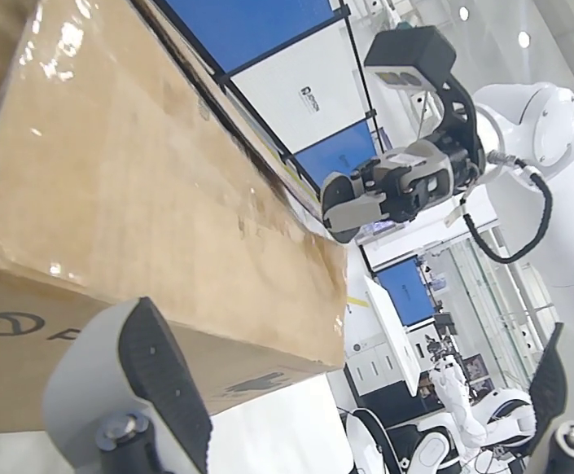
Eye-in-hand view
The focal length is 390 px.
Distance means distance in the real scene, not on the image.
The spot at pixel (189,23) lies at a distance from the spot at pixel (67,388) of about 3157 millimetres.
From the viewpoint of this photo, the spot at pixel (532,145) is 350 millimetres away.
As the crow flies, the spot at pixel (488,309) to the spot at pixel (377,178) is 6873 millimetres.
